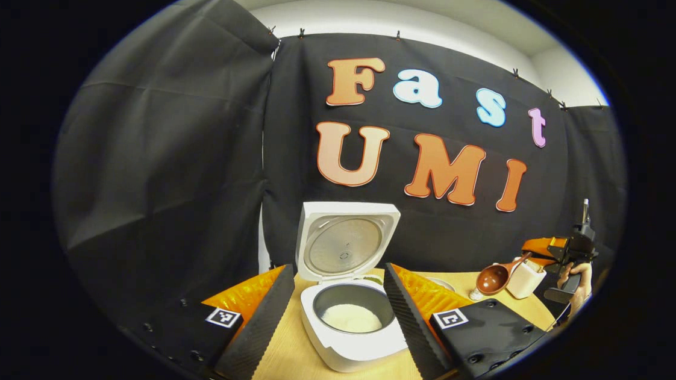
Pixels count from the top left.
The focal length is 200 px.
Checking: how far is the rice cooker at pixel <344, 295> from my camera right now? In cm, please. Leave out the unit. 47.0
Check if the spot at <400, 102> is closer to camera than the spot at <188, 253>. no
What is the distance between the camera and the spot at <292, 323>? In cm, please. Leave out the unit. 42.4
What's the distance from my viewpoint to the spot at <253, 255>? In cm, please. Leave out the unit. 93.6
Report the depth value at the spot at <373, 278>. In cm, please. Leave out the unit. 66.1
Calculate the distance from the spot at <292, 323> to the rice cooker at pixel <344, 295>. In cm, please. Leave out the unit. 19.1
